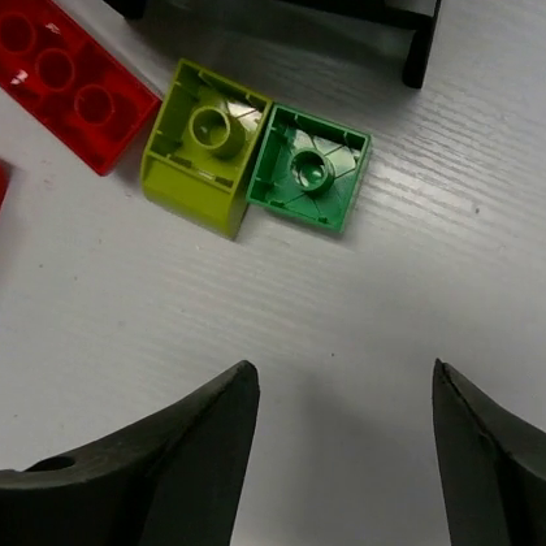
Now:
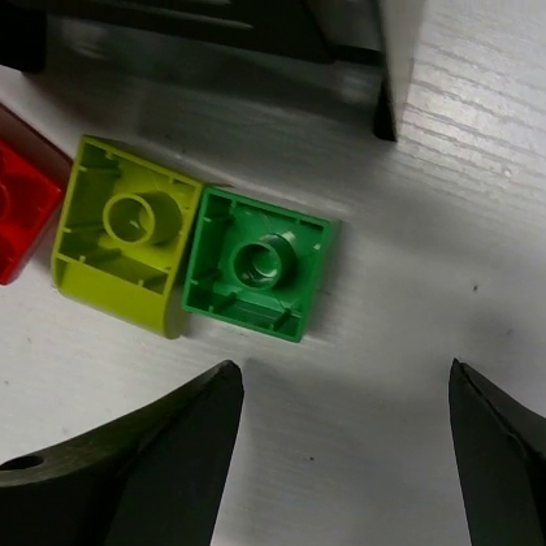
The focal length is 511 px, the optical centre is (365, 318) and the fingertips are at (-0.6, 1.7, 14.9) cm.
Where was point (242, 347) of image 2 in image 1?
[285, 249]
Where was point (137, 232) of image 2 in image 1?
[215, 138]
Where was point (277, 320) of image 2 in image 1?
[320, 218]
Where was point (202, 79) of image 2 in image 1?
[269, 31]
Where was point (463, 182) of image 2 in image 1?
[470, 124]
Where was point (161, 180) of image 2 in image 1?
[238, 98]
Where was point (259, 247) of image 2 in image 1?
[311, 156]
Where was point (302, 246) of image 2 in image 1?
[342, 162]
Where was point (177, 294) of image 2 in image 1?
[241, 192]
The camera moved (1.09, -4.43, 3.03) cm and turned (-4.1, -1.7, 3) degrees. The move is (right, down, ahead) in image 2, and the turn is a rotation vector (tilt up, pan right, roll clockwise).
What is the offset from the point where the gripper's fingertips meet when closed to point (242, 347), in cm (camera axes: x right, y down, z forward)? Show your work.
In image 1: (285, 249)
Lens distortion: small
With the camera's turn undone = (285, 249) rotated by (4.1, 1.7, -3) degrees = (295, 216)
Shift in y = 216 - 347 = -131 px
Pixels from centre = 216 - 318 = -102 px
Depth = (focal length × move down - pixels from centre × move ahead) / shift = (511 × (-4.43) - (-102) × 3.03) / (-131) = (-2263.73 - (-309.06)) / (-131) = -1954.67 / (-131) = 14.9 cm
Right of the camera = (x - centre x) × depth / focal length = (242 - 365) × 14.9 / 511 = -3.6 cm
Down from the camera = (y - centre y) × depth / focal length = (347 - 318) × 14.9 / 511 = 0.8 cm
From the fingertips = (right, down, depth) - fingertips = (-3.6, 0.8, 14.9) - (-0.6, 1.7, 14.9) = (-3.0, -0.9, 0.0) cm
Would closing now pinch that exact spot? maybe
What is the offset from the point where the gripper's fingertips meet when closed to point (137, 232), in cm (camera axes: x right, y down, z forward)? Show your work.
In image 1: (215, 138)
Lens distortion: small
With the camera's turn undone = (215, 138) rotated by (4.1, 1.7, -3) degrees = (217, 106)
Shift in y = 106 - 232 = -126 px
Pixels from centre = 106 - 318 = -212 px
Depth = (focal length × move down - pixels from centre × move ahead) / shift = (511 × (-4.43) - (-212) × 3.03) / (-126) = (-2263.73 - (-642.36)) / (-126) = -1621.37 / (-126) = 12.9 cm
Right of the camera = (x - centre x) × depth / focal length = (137 - 365) × 12.9 / 511 = -5.8 cm
Down from the camera = (y - centre y) × depth / focal length = (232 - 318) × 12.9 / 511 = -2.2 cm
From the fingertips = (right, down, depth) - fingertips = (-5.8, -2.2, 12.9) - (-0.6, 1.7, 14.9) = (-5.2, -3.9, -2.0) cm
Would closing now pinch that exact spot? no
